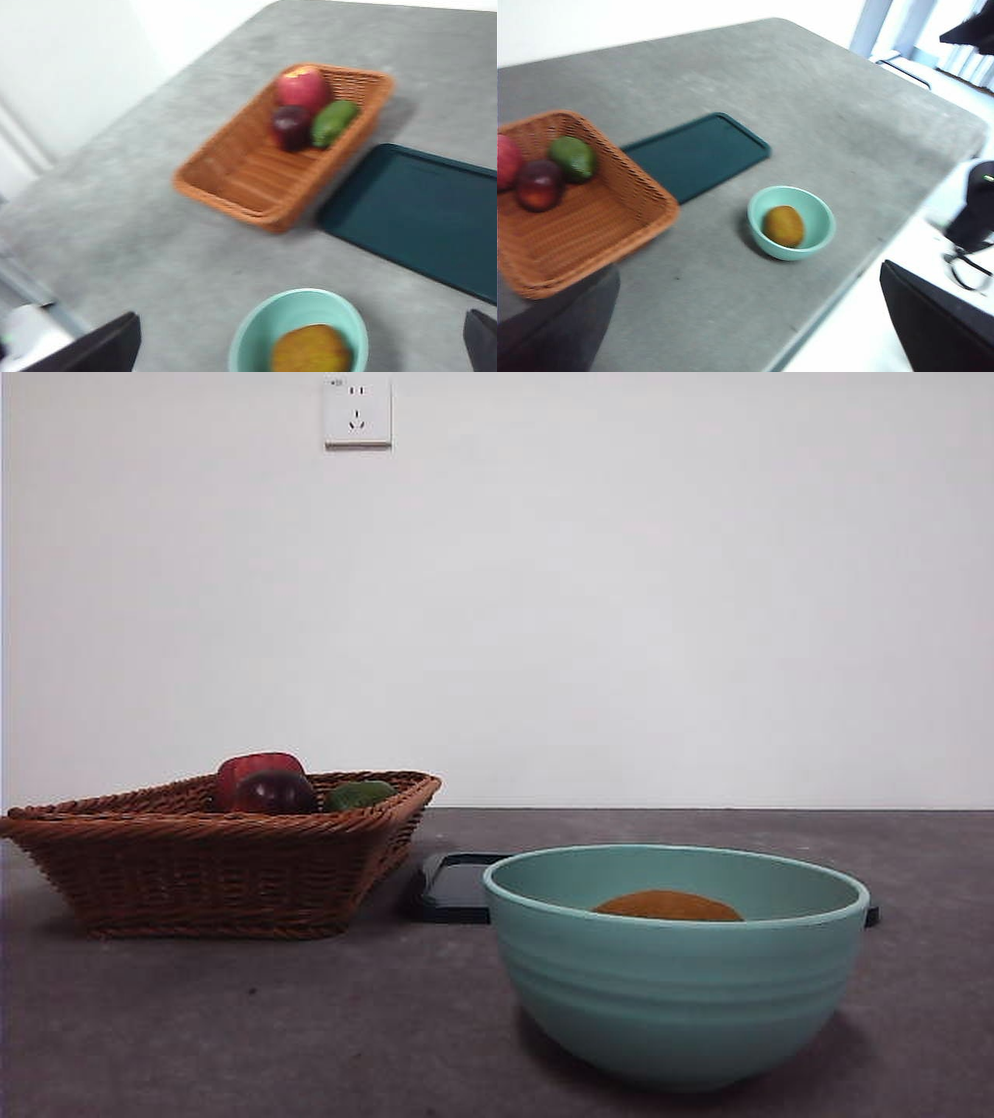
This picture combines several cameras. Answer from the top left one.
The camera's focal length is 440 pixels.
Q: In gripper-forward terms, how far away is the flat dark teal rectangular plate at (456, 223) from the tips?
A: About 34.7 centimeters
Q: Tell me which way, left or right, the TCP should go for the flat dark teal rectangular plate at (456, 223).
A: Right
